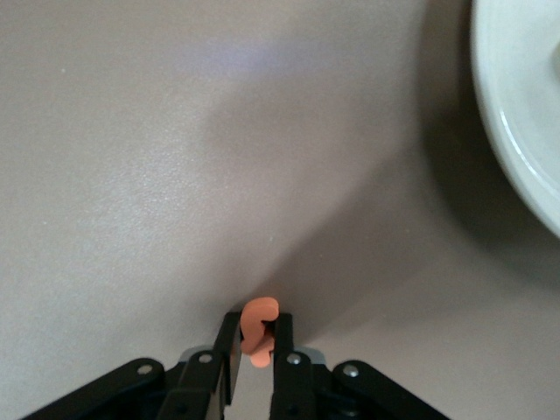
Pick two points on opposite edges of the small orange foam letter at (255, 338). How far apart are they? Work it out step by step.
Physical span ≈ 2.9 cm
Edge pixels: (252, 363), (262, 297)
Apparent span = √((262 - 252)² + (363 - 297)²) = 67 px
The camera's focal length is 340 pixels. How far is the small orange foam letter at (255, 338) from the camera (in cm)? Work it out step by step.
Depth = focal length · physical span / apparent span = 340 · 2.9 / 67 = 14.7 cm
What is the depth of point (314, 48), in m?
0.134
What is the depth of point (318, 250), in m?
0.151
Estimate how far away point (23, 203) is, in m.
0.148
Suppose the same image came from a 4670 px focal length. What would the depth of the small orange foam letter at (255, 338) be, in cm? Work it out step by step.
Depth = focal length · physical span / apparent span = 4670 · 2.9 / 67 = 202.1 cm
